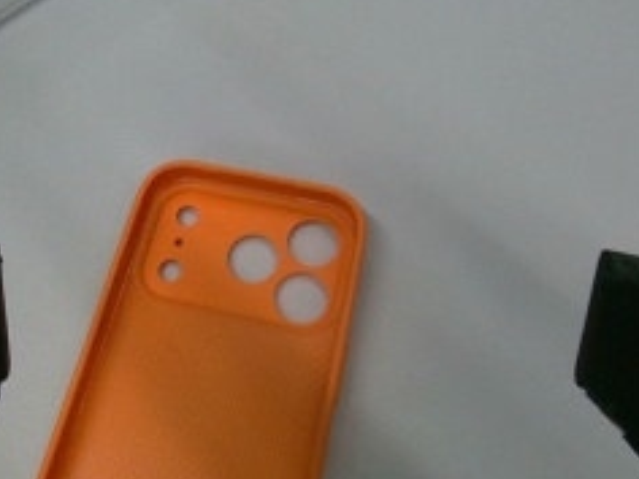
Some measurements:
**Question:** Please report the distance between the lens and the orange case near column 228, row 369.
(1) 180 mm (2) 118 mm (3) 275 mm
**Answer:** 1

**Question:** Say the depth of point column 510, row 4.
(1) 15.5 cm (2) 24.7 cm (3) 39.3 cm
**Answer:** 2

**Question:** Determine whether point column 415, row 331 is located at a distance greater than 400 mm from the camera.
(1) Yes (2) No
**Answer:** 2

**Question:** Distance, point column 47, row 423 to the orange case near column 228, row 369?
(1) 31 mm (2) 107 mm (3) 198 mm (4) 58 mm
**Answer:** 4

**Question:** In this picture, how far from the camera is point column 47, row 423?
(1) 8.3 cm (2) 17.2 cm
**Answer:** 2

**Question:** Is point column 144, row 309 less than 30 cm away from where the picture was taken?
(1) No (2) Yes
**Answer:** 2

